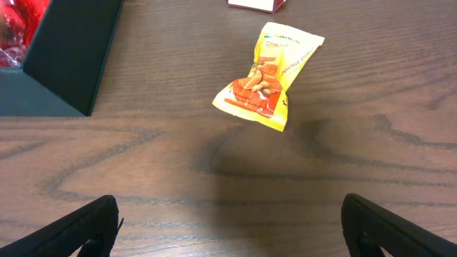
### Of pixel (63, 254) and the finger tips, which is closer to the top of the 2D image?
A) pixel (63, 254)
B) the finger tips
B

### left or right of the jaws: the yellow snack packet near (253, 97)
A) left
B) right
B

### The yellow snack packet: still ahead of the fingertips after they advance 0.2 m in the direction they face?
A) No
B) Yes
A

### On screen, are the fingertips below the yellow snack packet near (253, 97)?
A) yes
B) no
A

